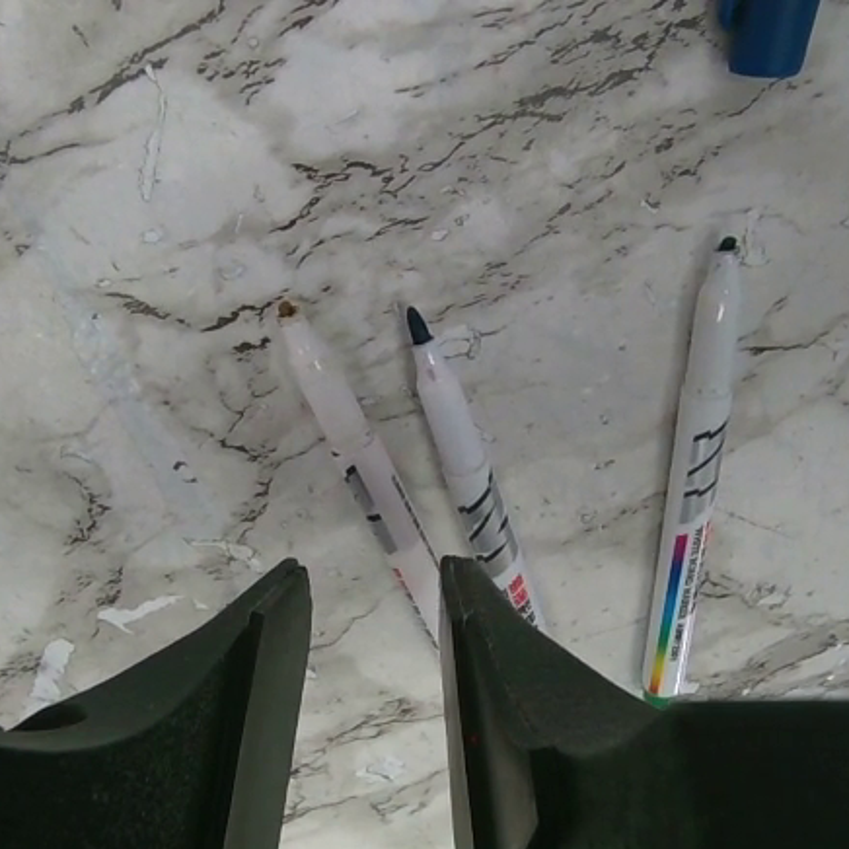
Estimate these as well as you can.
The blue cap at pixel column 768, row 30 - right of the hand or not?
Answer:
Yep
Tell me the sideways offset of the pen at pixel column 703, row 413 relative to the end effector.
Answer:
Best guess: 67 mm right.
